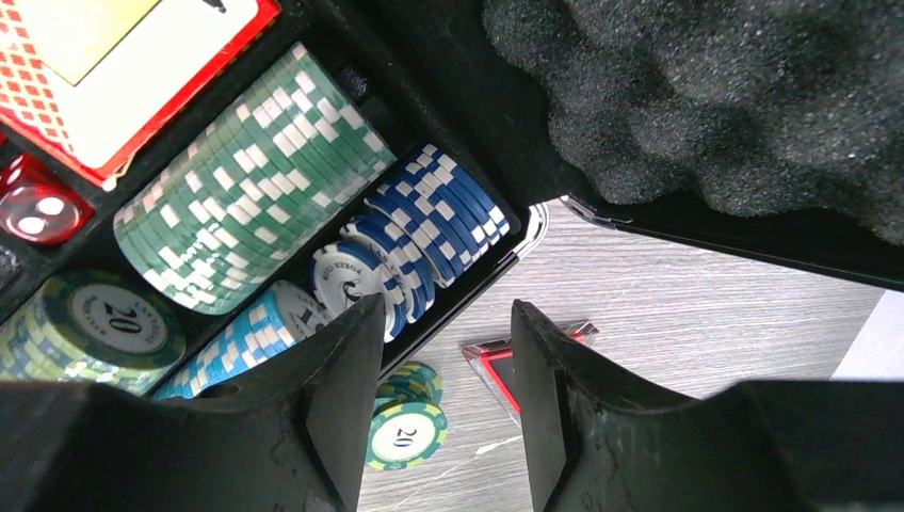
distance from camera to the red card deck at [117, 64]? 0.107 m
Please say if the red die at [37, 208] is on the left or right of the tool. left
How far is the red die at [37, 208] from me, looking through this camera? 0.116 m
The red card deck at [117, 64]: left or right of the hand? left
